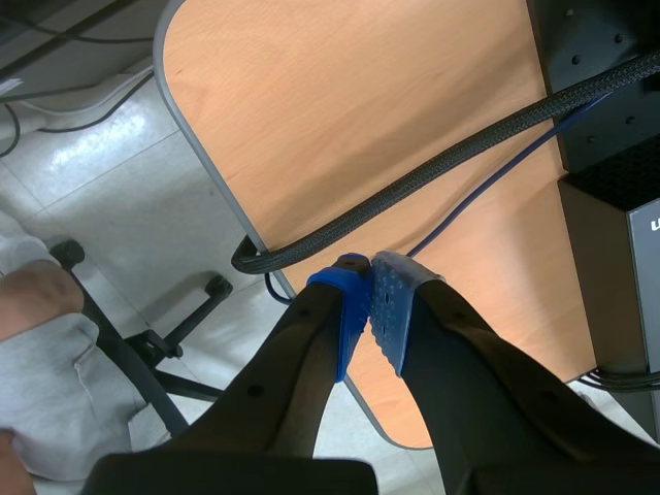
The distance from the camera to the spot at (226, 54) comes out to 0.26 m.
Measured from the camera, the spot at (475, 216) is 0.33 m away.
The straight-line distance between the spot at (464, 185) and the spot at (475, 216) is 0.03 m.
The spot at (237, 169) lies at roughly 0.29 m from the camera.
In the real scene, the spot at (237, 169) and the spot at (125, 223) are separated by 0.88 m, point to point.
